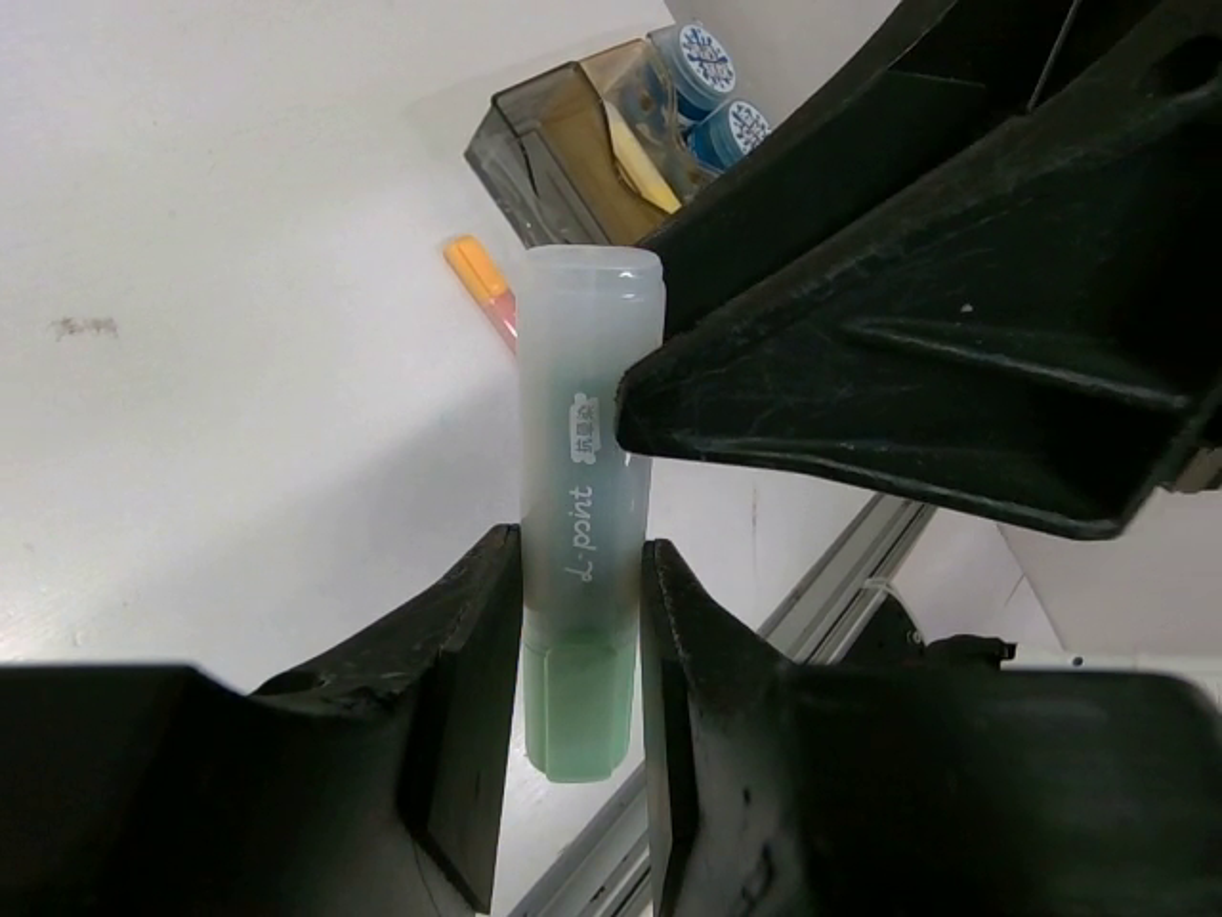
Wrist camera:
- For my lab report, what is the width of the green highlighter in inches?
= 0.9
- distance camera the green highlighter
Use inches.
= 4.9
